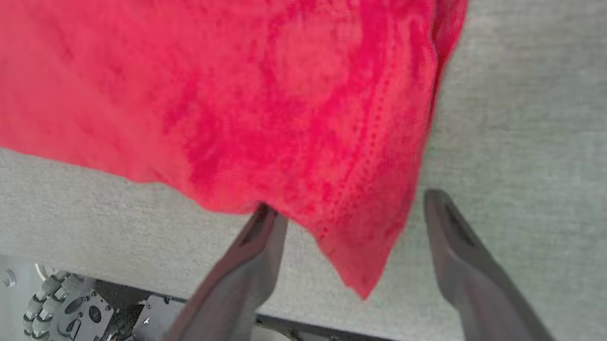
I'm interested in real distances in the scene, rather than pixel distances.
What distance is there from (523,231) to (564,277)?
0.021 m

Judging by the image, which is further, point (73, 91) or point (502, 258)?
point (73, 91)

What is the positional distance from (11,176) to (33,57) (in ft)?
0.264

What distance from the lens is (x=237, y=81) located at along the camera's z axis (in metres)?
0.121

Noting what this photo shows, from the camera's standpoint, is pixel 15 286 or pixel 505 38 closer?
pixel 505 38

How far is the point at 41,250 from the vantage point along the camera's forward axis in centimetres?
22.5

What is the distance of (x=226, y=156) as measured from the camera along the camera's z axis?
4.89 inches

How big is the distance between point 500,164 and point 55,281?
1.935ft

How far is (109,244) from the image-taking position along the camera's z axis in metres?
0.193

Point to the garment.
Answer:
[182,69]

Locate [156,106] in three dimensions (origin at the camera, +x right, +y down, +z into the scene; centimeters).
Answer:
(-5.3, -2.3, 13.3)

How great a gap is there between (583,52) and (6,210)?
28.9cm

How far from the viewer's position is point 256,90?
0.390ft

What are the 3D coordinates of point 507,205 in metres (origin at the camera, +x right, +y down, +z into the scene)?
(0.065, 0.011, 0.104)

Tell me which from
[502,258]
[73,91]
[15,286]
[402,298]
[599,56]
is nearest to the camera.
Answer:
[599,56]

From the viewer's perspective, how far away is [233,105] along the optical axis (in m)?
0.123

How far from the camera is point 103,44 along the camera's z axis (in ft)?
0.458

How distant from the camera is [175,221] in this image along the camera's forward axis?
164 millimetres
